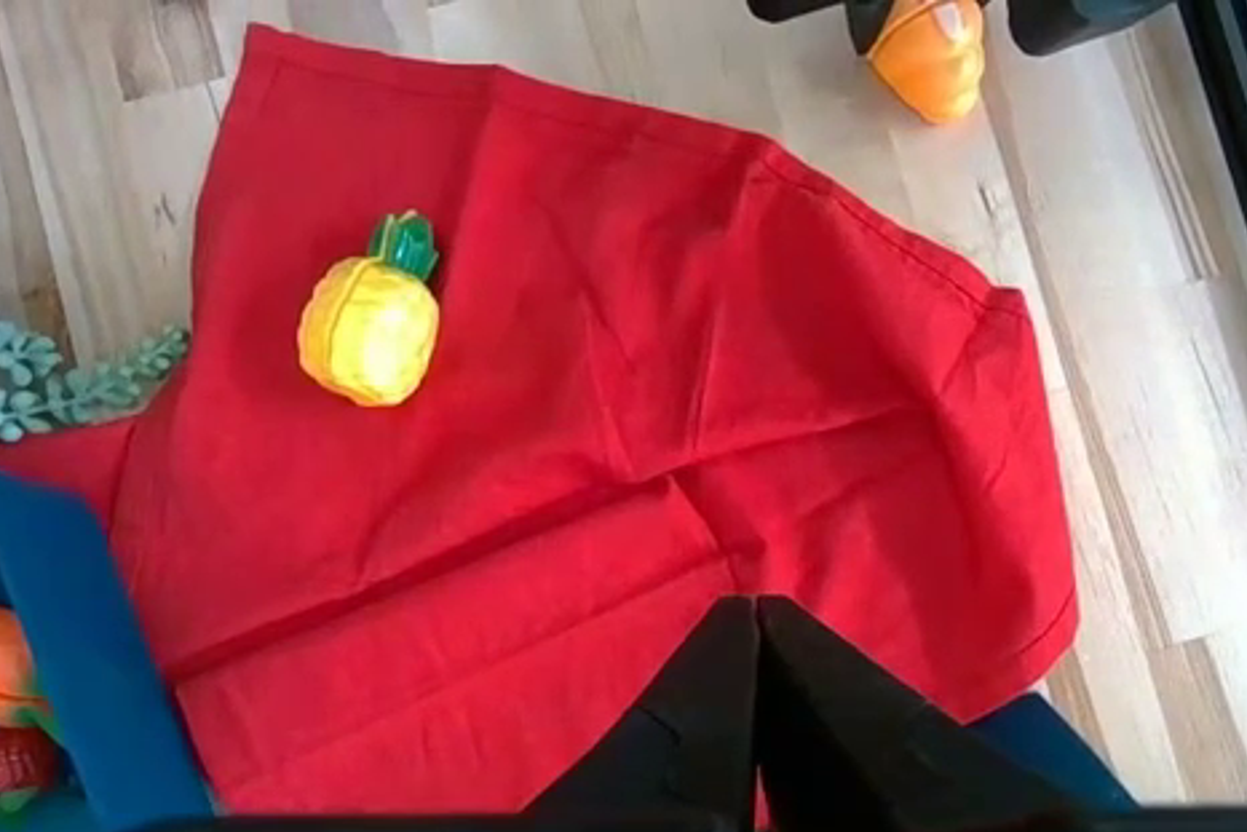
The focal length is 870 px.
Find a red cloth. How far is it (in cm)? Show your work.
Position in the image: (608, 426)
Edges: (124, 418), (1050, 418)
Apparent size = 1050 − 124 = 926 px
Physical size ≈ 37.4 cm
Depth = focal length × physical size ÷ apparent size = 870 × 37.4 ÷ 926 = 35.1 cm
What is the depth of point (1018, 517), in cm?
33.5
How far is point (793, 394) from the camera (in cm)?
35.4
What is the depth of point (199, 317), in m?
0.35
